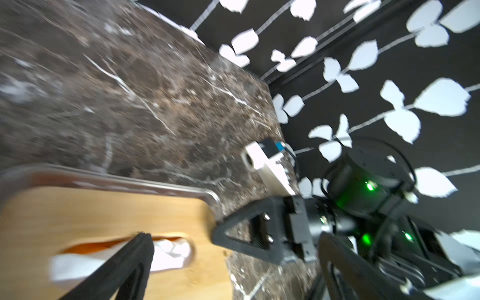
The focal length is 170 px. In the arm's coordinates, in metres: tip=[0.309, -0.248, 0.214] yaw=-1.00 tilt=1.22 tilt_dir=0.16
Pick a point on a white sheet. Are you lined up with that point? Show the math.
White sheet: at (169, 251)
Spot straight below the gripper: (119, 251)
Error right in the image ≈ 0.011 m
Error up in the image ≈ -0.003 m
Image right, in the arm's axes = (cos(yaw), sin(yaw)) = (cos(-1.00), sin(-1.00)) = (0.540, -0.841)
Image up, in the arm's axes = (-sin(yaw), cos(yaw)) = (0.841, 0.540)
Move = error right × image right + error up × image up = 0.011 × (0.540, -0.841) + (-0.003) × (0.841, 0.540) = (0.003, -0.011) m
Goal = tip + move = (0.309, -0.248) + (0.003, -0.011) = (0.312, -0.259) m
Distance to move = √(0.003² + (-0.011)²) = 0.011 m
Lined up (within 0.02 m)? 0.011 < 0.02, so yes
